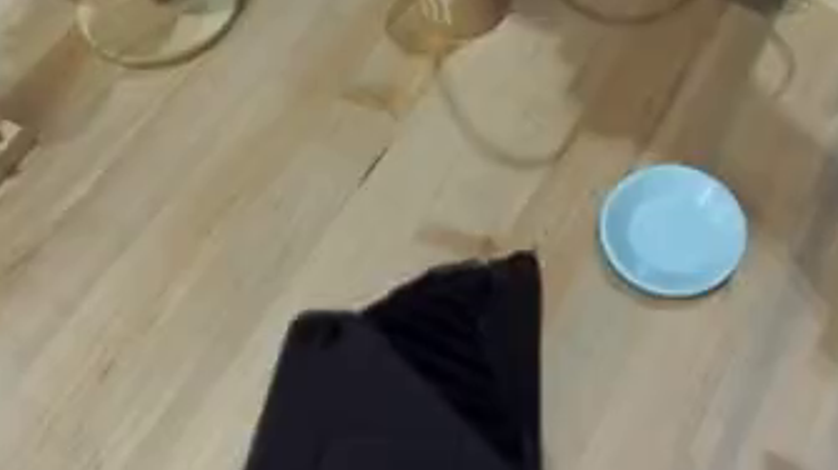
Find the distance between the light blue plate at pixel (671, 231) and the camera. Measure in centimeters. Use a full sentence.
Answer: The distance between the camera and the light blue plate at pixel (671, 231) comes out to 50.1cm.
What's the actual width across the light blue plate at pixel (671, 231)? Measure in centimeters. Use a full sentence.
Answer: The light blue plate at pixel (671, 231) is roughly 7.9cm across.
